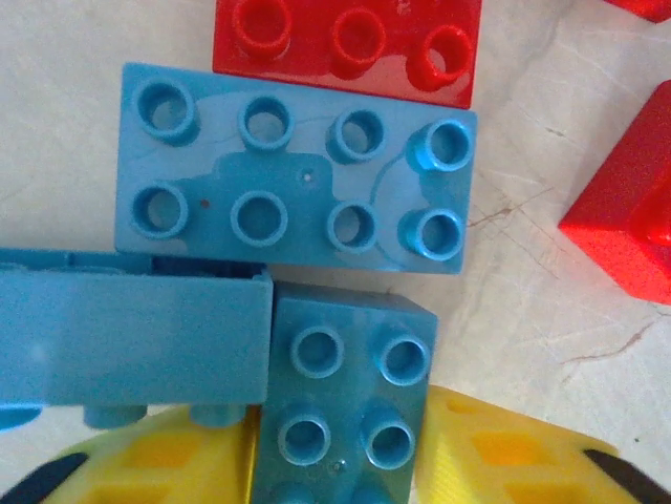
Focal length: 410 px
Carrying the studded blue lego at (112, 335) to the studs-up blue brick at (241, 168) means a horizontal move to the right in the frame.
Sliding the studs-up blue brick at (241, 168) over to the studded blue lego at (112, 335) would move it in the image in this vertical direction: down.
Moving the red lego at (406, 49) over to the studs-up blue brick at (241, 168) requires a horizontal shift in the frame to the left.
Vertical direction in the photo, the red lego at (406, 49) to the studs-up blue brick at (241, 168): down.
